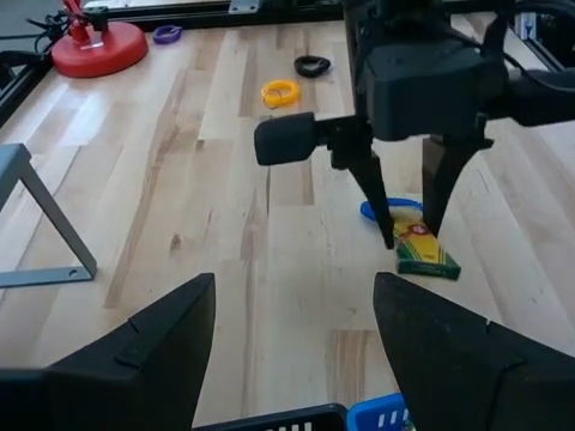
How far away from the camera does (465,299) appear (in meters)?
0.297

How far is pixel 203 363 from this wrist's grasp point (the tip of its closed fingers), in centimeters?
3.4

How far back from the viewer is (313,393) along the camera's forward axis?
25.4 centimetres

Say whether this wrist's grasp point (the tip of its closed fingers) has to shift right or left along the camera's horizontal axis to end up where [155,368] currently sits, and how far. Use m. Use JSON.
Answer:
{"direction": "left", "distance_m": 0.024}

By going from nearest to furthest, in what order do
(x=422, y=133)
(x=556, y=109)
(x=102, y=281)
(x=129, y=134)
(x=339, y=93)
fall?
(x=422, y=133)
(x=556, y=109)
(x=102, y=281)
(x=129, y=134)
(x=339, y=93)

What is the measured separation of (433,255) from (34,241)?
13.98 inches

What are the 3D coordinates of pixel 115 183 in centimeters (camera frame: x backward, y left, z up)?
(-40.2, 18.3, 3.4)

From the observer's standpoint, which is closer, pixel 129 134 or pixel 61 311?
pixel 61 311

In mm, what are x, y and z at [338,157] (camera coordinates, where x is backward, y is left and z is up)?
(-243, -31, 36)

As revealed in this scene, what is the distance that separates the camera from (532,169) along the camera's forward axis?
0.397 meters

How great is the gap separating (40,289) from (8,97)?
344 mm

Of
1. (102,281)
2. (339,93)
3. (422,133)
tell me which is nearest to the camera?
(422,133)

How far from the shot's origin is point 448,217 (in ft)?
1.171

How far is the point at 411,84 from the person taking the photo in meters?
0.178

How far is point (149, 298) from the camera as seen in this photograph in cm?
30.5

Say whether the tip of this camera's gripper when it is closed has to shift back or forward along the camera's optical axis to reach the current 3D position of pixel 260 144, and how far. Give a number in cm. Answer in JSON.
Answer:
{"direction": "forward", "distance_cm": 12.7}

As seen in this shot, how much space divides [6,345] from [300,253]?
24.0 cm

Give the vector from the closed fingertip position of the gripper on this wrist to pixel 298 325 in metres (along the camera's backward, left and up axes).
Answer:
(-0.177, -0.005, -0.061)

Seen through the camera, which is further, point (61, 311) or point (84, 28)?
point (84, 28)

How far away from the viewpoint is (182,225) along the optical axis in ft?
1.176

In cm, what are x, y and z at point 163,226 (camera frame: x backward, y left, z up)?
(-35.8, 11.7, -1.1)

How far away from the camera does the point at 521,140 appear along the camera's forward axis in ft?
1.402

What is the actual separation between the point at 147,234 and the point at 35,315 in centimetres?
11.2

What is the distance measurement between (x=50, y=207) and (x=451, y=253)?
1.017 feet

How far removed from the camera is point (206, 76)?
0.553 m

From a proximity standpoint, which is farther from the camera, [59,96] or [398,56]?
[59,96]

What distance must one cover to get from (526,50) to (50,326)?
669 mm
